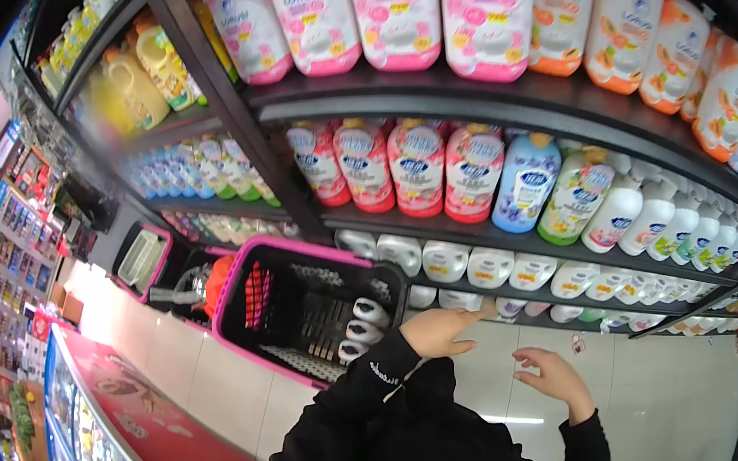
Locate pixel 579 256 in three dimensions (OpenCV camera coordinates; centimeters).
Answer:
(50.0, 5.4, 53.9)

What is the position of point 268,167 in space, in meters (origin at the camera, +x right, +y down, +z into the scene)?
(-0.206, -0.131, 0.547)

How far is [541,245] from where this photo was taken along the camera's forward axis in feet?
1.867

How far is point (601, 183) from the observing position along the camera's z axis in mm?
347

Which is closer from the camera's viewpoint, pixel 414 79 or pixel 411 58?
pixel 411 58

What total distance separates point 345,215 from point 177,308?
100.1 centimetres

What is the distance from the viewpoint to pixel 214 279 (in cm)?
98.5

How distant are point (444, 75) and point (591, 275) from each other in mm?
687

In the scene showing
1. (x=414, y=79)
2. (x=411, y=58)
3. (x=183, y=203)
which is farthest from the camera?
(x=183, y=203)

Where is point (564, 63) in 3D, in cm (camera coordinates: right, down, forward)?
(26.3, -23.8, 27.1)

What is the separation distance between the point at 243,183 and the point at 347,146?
1.160 feet

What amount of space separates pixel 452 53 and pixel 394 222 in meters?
0.445

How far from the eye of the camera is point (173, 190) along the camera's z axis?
2.687 feet

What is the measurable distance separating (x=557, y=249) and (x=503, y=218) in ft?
0.599

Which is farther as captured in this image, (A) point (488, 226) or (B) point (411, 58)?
(A) point (488, 226)

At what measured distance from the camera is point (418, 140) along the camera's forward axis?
1.428ft

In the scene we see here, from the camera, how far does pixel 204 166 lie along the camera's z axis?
0.656 meters

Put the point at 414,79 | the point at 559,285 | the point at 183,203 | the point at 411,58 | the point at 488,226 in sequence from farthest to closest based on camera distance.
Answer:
the point at 183,203 → the point at 559,285 → the point at 488,226 → the point at 414,79 → the point at 411,58

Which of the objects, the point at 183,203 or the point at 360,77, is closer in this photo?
the point at 360,77

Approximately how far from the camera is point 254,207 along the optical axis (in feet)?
2.541

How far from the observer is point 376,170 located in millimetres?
530

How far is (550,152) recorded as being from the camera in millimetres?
379

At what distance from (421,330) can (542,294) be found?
26.98 inches
